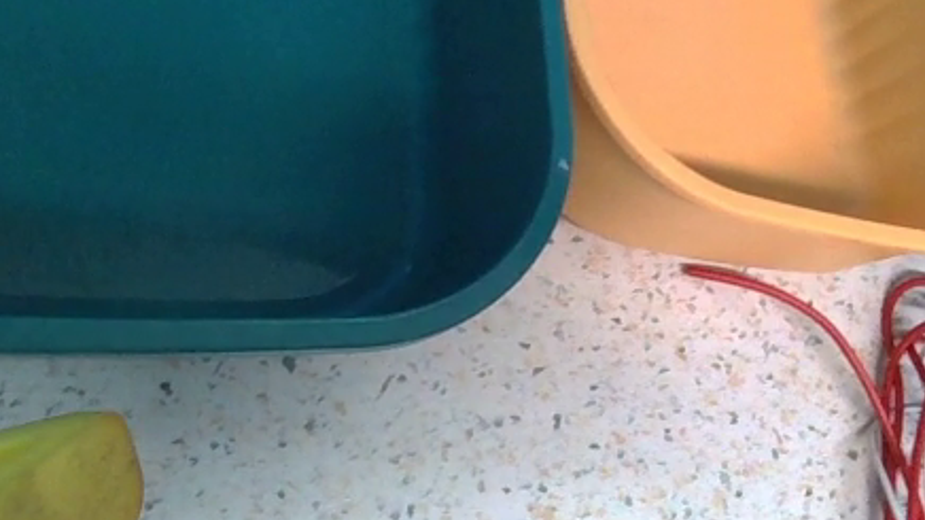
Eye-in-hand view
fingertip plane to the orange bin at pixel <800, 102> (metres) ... 0.218
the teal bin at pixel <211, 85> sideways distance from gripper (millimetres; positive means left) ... 89
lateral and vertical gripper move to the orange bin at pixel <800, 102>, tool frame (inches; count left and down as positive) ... -3.7, 1.9
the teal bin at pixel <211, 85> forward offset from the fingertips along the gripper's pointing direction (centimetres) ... 13.2
